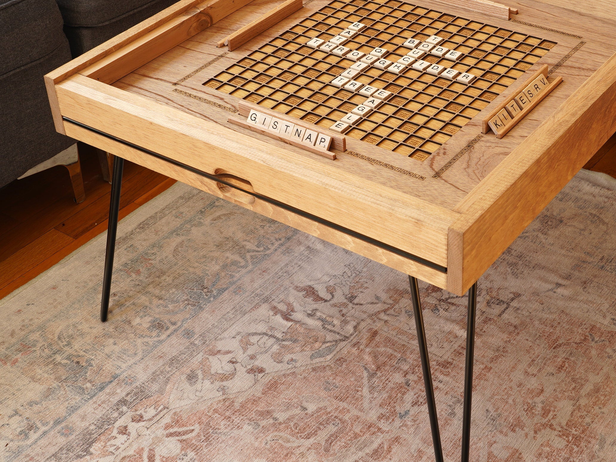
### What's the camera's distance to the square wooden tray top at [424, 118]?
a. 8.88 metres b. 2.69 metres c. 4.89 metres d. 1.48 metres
d.

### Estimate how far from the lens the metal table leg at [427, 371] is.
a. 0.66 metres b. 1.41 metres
b.

